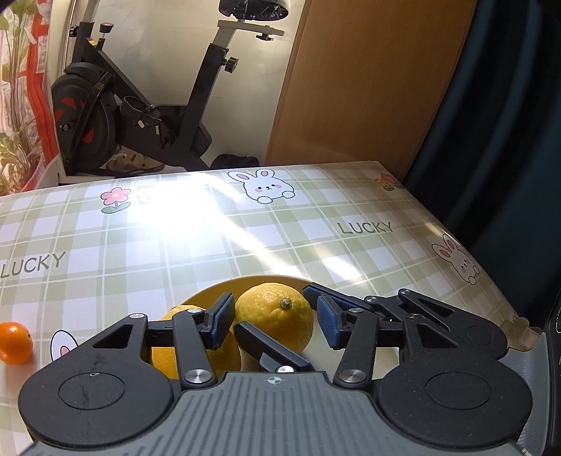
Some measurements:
Operator: Checking: how far is the wooden panel near (367, 87) from my camera right now?
Robot: 16.2 inches.
Operator: How distant is the yellow lemon near (281, 326) from the exercise bike near (140, 116)?
Robot: 27.8 inches.
Operator: hey which is further back, the yellow plate near (210, 290) or the green plaid cloth near (175, 239)
Robot: The green plaid cloth.
Operator: Estimate the camera's range to the yellow lemon near (281, 326).
Robot: 5.3 inches.
